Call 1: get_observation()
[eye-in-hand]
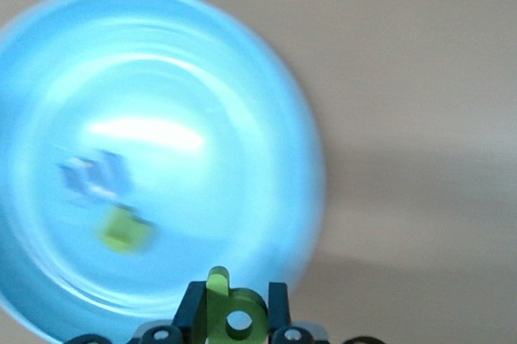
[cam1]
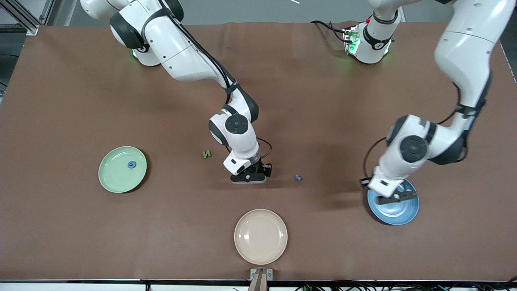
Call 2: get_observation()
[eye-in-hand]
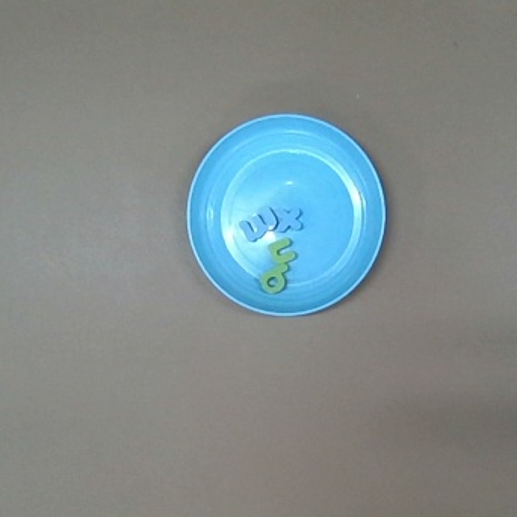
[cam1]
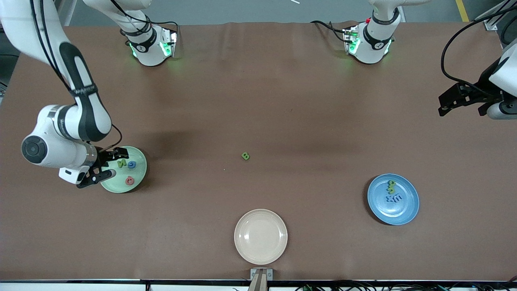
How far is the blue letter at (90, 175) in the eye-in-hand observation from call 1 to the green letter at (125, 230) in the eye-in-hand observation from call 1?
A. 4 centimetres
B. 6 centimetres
A.
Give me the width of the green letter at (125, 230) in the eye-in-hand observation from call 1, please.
3 centimetres
